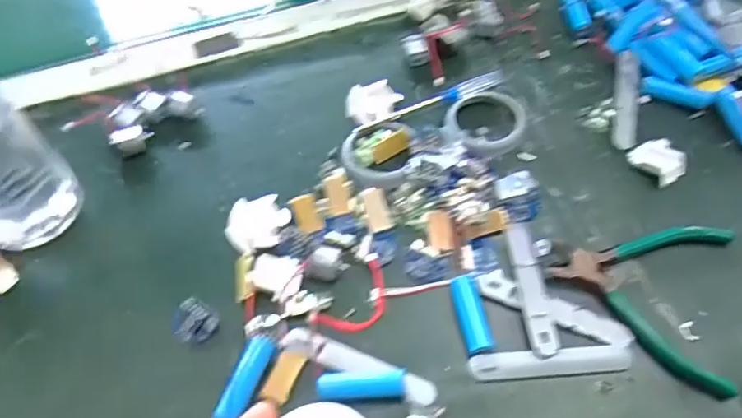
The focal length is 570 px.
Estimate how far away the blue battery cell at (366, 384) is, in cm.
32.6
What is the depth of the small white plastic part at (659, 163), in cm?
41.3
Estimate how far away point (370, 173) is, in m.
0.41
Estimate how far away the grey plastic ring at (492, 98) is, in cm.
43.2
